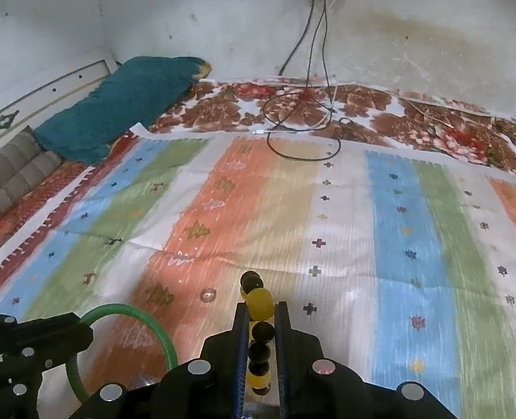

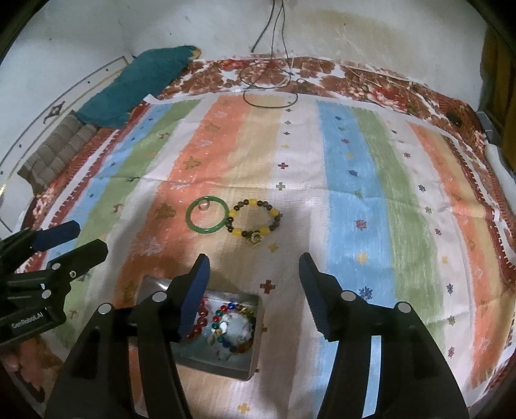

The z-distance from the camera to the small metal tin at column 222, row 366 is 18.3cm.
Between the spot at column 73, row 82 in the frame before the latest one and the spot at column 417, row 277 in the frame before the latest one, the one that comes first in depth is the spot at column 417, row 277 in the frame before the latest one.
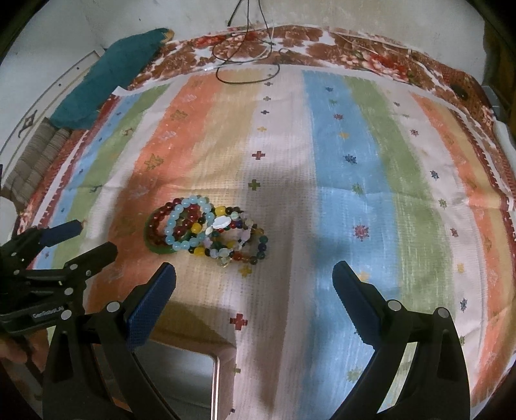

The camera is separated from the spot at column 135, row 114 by 41.2cm.
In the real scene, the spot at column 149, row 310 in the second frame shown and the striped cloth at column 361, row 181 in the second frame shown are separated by 37.7cm, point to point.
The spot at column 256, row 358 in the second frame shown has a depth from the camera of 17.7cm.
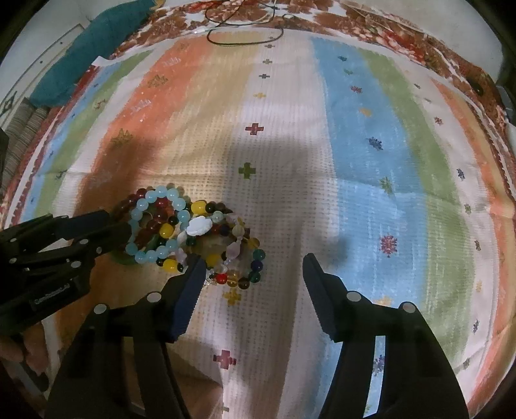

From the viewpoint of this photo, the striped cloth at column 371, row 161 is 18.1cm away.
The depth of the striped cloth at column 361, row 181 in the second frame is 33.7cm.
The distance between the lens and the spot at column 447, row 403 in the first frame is 19.8cm.
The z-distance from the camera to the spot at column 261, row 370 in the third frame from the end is 17.9cm.
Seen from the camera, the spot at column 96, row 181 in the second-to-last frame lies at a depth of 31.1cm.
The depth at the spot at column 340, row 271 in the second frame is 24.8cm.
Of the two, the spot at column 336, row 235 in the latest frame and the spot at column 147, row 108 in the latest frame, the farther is the spot at column 147, row 108 in the latest frame.
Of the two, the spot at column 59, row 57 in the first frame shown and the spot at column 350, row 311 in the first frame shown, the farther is the spot at column 59, row 57 in the first frame shown.
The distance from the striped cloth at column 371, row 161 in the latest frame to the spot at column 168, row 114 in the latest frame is 25.2cm.
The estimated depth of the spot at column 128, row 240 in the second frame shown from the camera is 28.7cm.
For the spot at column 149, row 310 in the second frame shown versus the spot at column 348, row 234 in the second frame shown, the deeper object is the spot at column 348, row 234 in the second frame shown.
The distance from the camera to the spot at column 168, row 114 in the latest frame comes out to 22.3cm.
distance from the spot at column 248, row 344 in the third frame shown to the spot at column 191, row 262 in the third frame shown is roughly 11.6cm
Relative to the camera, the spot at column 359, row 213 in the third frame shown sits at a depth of 22.8cm.
